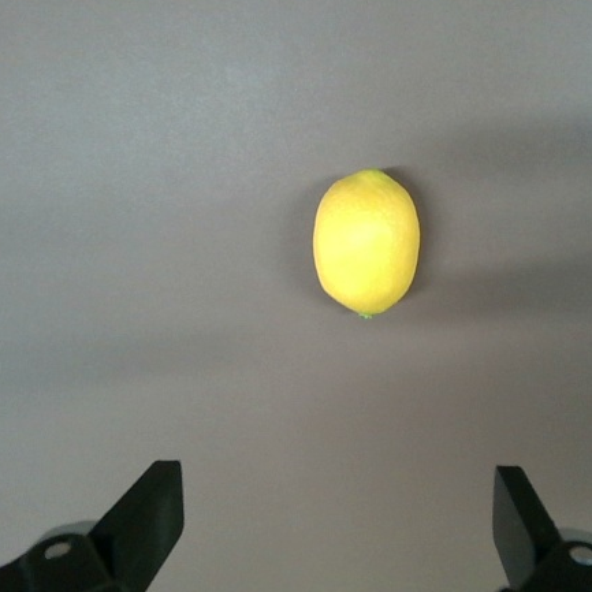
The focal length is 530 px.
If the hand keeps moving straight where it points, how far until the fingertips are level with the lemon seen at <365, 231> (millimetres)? 133 mm.
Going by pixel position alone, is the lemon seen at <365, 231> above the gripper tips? Yes.
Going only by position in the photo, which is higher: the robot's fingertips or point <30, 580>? The robot's fingertips.
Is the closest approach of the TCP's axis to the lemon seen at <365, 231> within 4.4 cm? No.
